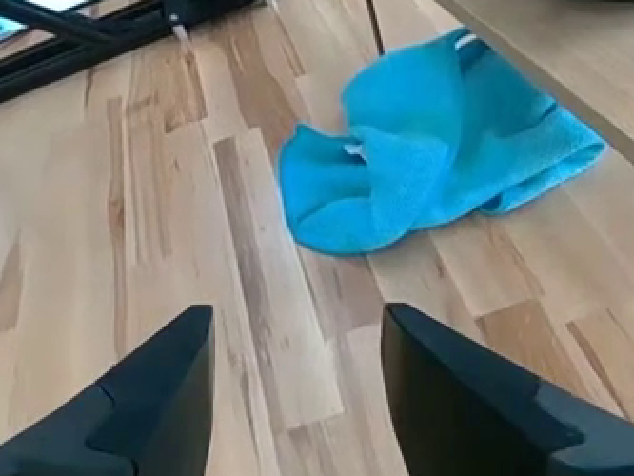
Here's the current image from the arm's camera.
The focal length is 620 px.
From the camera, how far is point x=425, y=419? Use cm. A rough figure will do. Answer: It's about 9 cm away.
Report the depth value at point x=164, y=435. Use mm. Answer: 66 mm or so.
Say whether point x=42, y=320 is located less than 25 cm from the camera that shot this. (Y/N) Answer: N
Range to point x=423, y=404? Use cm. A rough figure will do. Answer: It's 9 cm away.
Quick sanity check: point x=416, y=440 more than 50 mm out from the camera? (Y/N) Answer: Y
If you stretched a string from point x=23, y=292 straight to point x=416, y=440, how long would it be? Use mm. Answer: It comes to 466 mm.
